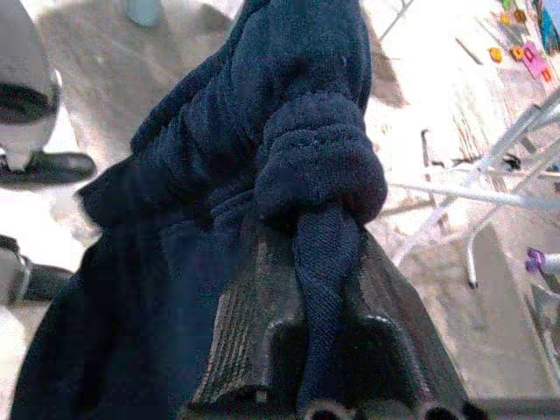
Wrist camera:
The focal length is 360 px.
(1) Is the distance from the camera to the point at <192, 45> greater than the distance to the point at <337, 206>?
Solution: yes
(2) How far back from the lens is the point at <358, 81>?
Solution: 81 mm
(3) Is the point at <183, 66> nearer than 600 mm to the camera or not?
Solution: no
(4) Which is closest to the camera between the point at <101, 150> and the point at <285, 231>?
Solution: the point at <285, 231>
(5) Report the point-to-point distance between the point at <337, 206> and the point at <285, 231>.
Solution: 13 mm
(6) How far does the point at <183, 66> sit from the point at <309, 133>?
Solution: 1007 mm
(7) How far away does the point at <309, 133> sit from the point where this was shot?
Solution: 69 mm
